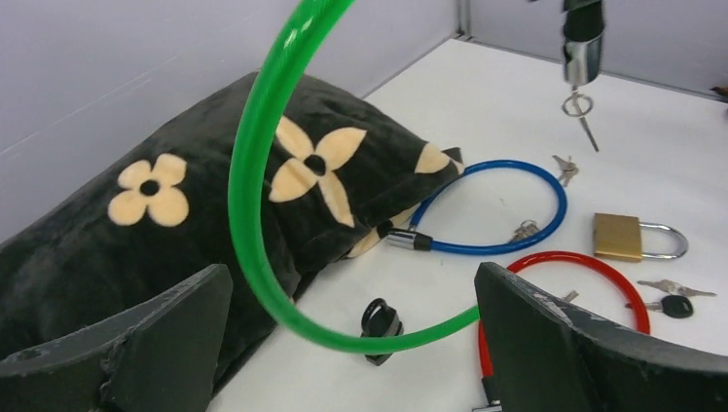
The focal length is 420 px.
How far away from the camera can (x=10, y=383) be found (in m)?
0.053

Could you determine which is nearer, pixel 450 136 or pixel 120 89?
pixel 120 89

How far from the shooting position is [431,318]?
51.0cm

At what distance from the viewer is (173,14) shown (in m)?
0.608

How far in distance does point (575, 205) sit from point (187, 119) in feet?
1.768

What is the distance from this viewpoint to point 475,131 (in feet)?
2.419

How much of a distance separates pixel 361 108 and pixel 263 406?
1.308ft

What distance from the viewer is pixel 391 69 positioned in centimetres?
95.1

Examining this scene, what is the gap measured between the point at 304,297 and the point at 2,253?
341mm

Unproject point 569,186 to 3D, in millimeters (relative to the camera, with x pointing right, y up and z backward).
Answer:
(296, 28, -608)

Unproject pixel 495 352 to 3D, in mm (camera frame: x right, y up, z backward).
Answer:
(40, -44, -126)

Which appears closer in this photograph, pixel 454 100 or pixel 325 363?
pixel 325 363

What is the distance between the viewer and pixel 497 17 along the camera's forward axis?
961 millimetres

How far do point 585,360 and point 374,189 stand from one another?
488mm

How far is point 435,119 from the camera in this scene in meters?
0.785

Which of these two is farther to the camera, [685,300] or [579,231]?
[579,231]

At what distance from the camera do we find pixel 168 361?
0.097 meters
